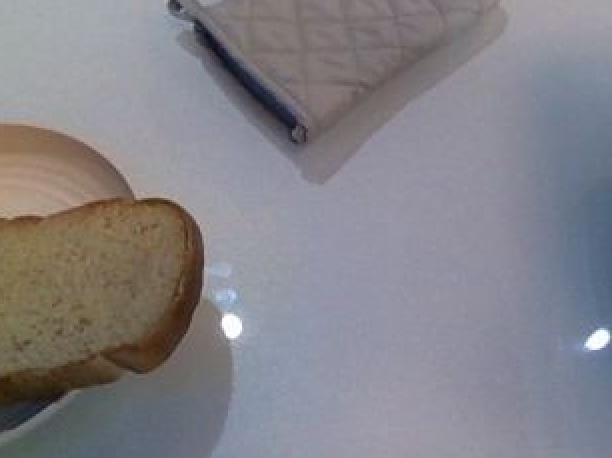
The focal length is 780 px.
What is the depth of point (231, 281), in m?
0.470
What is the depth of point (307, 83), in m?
0.528
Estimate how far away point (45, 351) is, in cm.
39.1
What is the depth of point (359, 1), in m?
0.597
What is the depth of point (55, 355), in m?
0.387
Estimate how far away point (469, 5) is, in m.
0.604
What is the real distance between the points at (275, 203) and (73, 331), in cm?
16.5
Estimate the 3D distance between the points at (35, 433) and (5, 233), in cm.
13.0
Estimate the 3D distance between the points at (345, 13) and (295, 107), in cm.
10.1
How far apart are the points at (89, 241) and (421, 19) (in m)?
0.291
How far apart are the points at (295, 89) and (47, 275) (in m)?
0.198
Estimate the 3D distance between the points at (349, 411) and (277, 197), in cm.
15.7
